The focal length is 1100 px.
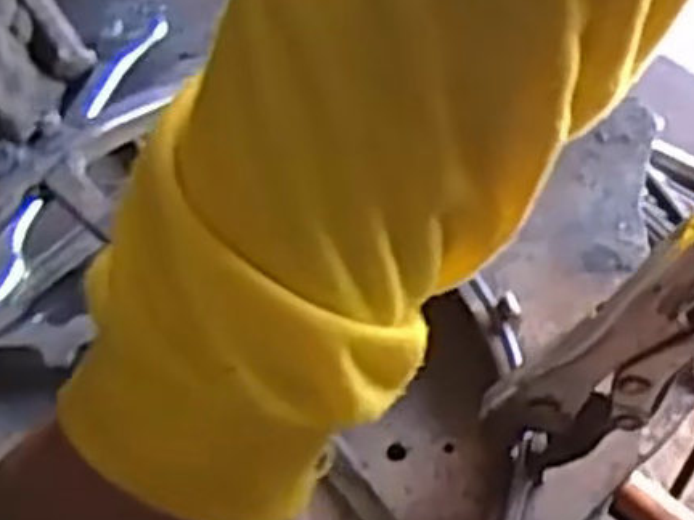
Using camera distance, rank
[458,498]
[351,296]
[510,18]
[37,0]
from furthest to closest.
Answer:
[37,0], [458,498], [351,296], [510,18]

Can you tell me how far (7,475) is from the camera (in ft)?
0.966

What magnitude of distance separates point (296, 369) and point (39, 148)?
0.529 ft

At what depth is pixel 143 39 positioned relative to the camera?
58.1 centimetres

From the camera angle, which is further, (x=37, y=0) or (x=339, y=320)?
(x=37, y=0)

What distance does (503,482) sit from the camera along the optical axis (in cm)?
41.0

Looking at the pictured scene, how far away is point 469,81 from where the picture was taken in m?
0.224

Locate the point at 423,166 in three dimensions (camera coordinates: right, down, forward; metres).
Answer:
(0.016, -0.020, 0.233)

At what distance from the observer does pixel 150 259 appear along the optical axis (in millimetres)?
245

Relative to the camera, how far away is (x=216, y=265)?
23.6cm

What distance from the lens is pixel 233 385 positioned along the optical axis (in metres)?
0.238

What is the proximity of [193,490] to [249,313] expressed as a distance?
0.049 m

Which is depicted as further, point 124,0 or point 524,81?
point 124,0

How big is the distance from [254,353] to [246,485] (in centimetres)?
3.8

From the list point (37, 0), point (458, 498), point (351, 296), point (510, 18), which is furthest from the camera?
point (37, 0)

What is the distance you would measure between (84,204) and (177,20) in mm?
270

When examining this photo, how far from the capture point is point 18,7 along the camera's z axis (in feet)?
1.889

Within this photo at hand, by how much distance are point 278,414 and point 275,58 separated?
7.7 centimetres

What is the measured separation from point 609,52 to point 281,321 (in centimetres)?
8.9

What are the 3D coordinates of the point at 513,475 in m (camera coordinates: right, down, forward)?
(0.063, 0.081, 0.410)

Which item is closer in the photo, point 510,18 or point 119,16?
point 510,18

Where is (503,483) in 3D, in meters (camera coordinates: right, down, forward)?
(0.059, 0.084, 0.410)

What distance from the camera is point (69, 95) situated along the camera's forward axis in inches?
22.11
